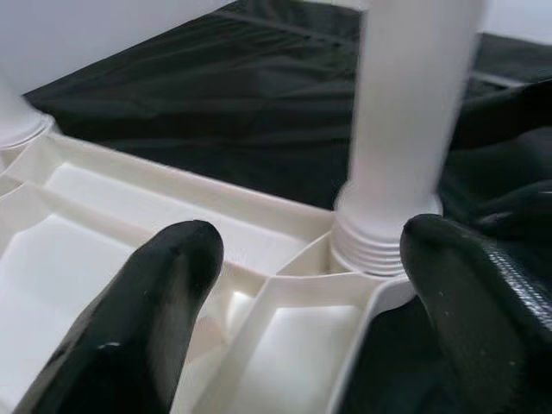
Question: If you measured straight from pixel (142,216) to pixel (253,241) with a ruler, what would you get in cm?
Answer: 8.3 cm

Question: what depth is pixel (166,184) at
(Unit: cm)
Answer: 26.2 cm

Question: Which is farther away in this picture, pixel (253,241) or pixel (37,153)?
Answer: Pixel (37,153)

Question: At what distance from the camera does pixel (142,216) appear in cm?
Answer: 25.0 cm

